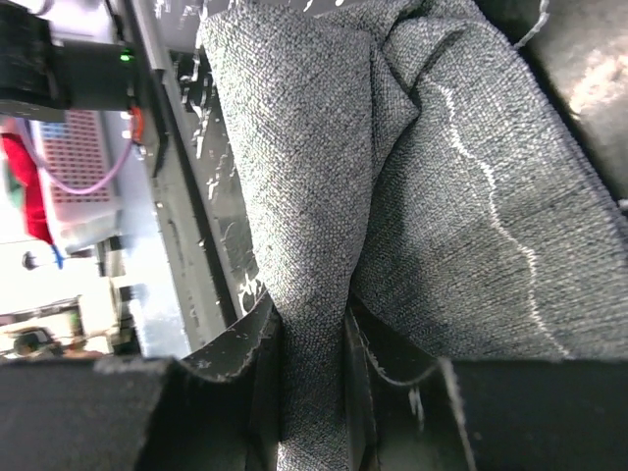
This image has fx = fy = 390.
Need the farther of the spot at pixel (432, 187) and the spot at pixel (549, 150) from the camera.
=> the spot at pixel (432, 187)
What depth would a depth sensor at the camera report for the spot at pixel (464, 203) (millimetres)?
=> 101mm
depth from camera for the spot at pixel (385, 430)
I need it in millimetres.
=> 61mm
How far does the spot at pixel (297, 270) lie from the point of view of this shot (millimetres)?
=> 102mm
